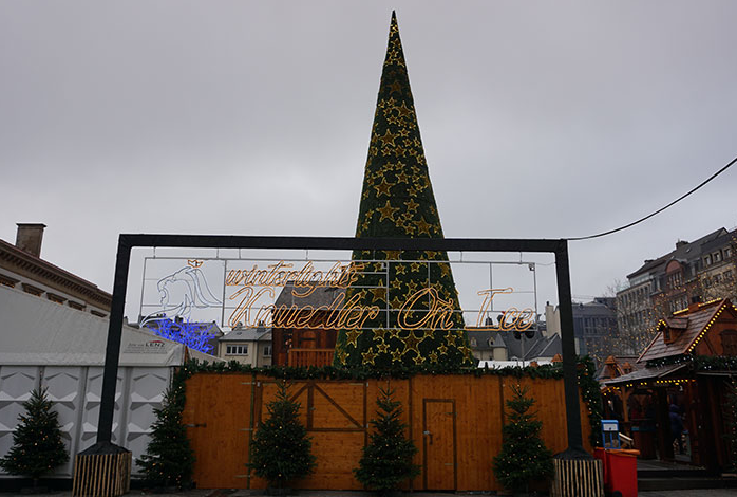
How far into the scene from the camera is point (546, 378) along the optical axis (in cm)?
1272

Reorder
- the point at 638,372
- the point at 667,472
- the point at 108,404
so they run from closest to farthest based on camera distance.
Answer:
1. the point at 108,404
2. the point at 667,472
3. the point at 638,372

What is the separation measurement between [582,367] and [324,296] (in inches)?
441

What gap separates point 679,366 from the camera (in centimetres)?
1442

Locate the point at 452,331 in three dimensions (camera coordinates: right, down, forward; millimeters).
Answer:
(2013, 1988, 13612)

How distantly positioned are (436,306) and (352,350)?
7.45ft

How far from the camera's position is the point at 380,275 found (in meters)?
13.9

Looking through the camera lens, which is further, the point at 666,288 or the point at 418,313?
the point at 666,288

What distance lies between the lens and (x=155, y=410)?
12.1m

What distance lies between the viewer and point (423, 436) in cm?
1249

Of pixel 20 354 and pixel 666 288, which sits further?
pixel 666 288

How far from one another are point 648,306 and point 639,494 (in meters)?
61.2

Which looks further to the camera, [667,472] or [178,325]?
[178,325]

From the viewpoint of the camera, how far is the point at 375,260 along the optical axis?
13107mm

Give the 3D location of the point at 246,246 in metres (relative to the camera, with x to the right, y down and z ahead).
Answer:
(-2.60, -0.03, 12.13)

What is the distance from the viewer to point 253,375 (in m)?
12.8

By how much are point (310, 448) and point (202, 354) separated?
6579 mm

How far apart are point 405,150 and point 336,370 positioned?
19.8 ft

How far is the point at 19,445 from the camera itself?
12190 mm

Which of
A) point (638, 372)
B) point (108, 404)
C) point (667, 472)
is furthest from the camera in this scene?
point (638, 372)

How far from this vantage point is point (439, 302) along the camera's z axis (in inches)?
523

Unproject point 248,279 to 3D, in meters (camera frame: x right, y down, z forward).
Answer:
(-2.62, 0.68, 12.46)

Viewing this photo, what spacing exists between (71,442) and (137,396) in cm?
165
